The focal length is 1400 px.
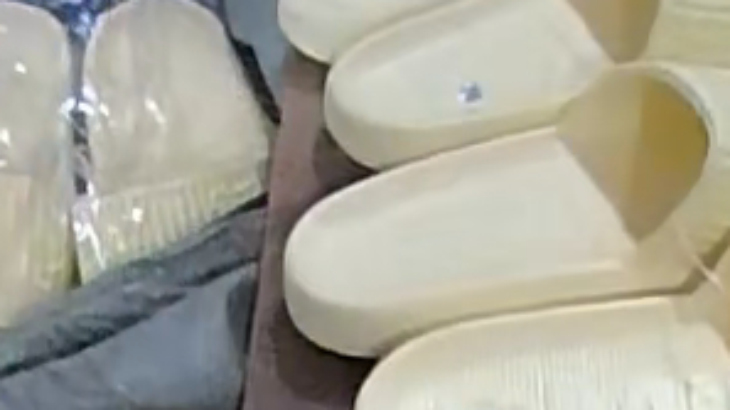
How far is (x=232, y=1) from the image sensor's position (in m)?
0.765

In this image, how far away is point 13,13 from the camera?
0.759 m

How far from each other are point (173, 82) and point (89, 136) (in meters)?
0.054

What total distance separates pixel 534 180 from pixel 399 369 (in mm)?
109

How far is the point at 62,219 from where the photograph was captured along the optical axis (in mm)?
650

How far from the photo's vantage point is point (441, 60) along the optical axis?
60.9 cm

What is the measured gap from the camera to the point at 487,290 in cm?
49.3

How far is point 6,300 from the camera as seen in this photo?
2.093ft

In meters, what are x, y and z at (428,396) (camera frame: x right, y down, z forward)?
(0.021, 0.063, 0.465)

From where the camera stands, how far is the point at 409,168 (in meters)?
0.554

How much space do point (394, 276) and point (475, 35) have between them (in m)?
0.152

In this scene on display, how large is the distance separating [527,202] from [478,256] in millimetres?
35

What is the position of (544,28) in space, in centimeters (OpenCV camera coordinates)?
(7.8, -7.6, 60.2)

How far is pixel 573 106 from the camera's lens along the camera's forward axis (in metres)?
0.560

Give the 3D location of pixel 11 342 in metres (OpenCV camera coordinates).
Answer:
(-0.148, 0.058, 0.599)

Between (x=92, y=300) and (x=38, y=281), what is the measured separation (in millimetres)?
49

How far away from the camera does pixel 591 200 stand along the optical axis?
20.85 inches

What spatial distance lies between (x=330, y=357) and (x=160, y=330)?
9.6 cm
